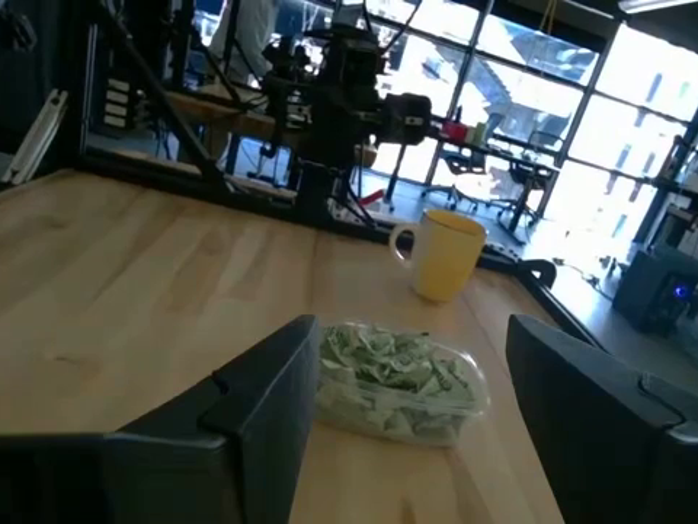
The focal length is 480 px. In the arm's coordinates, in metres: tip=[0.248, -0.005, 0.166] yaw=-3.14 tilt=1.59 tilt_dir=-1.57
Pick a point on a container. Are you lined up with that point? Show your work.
Container: at (416, 417)
Where the gripper would land, going straight down: below the image
Gap right in the image ≈ 0.055 m
Gap up in the image ≈ 0.188 m
Image right, in the arm's axes = (cos(yaw), sin(yaw)) = (cos(-3.14), sin(-3.14)) = (-1.000, -0.002)
Image up, in the arm's axes = (-sin(yaw), cos(yaw)) = (0.002, -1.000)
Move = gap right * image right + gap up * image up = 0.055 * (-1.000, -0.002) + 0.188 * (0.002, -1.000) = (-0.055, -0.188) m
Goal = tip + move = (0.248, -0.005) + (-0.055, -0.188) = (0.193, -0.193) m
Distance to move = sqrt((-0.055)^2 + (-0.188)^2) = 0.196 m
Lined up (within 0.02 m)? 0.196 >= 0.02, so no
